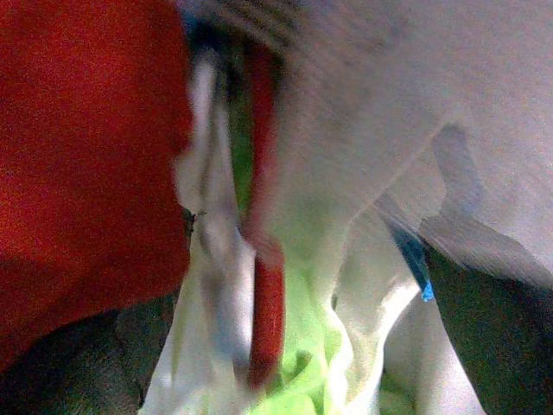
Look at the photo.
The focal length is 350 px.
**More than 20 cm between the camera and point <499, 399>? Write 1 for yes and 0 for no.**
0

**the depth at point <454, 258>? Answer in a sentence.**
Point <454, 258> sits about 7.5 cm away.

**How far does the camera sit from point <509, 392>? Tell me briefly.**
Close to 6.4 cm.

**What's the camera's distance to point <454, 256>? Tell me briefly.**
Around 7.5 cm.

**What is the distance between the camera and point <99, 397>? Tell me briefly.**
About 6.1 cm from the camera.

**i need the depth for point <498, 256>
Tell me briefly.**
Somewhere near 6.7 cm.

**Work out how far point <168, 319> is from the camera's viewpoint. Tell me briefly.**
Approximately 8.0 cm.

